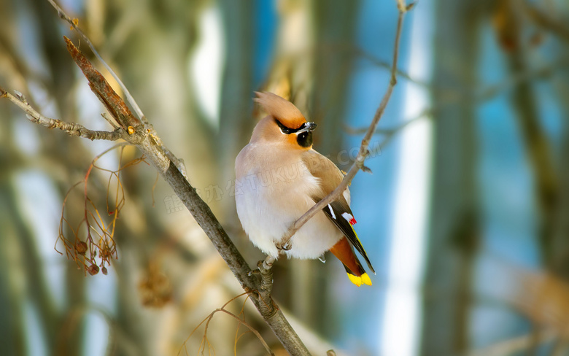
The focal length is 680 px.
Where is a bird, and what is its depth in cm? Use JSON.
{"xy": [293, 191], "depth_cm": 52.8}
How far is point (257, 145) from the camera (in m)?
0.53
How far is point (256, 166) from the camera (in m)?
0.53
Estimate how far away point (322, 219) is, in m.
0.52
